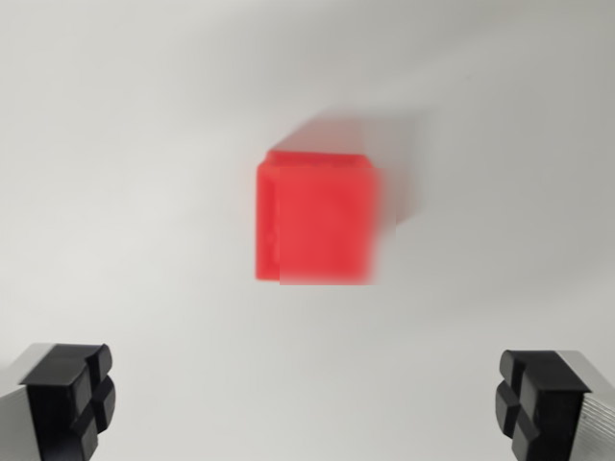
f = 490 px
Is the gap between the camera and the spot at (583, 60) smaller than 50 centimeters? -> yep
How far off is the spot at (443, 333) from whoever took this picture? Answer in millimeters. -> about 294 millimeters
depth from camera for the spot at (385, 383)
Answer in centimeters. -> about 30.4 centimeters
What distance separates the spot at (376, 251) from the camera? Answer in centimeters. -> about 27.9 centimeters
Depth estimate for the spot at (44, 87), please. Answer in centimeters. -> about 25.3 centimeters
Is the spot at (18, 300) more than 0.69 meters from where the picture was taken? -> nope
